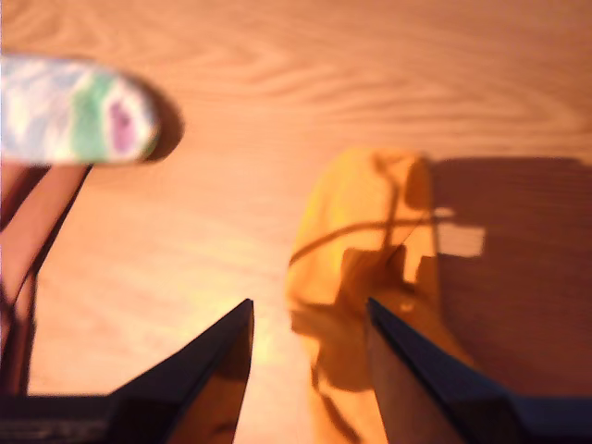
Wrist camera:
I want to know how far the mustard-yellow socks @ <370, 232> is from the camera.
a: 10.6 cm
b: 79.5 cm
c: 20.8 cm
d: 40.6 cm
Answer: c: 20.8 cm
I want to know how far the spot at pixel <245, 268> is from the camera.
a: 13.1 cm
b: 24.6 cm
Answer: b: 24.6 cm
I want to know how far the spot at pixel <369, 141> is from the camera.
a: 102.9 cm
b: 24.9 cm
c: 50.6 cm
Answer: b: 24.9 cm
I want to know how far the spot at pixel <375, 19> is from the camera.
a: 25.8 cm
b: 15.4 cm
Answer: a: 25.8 cm
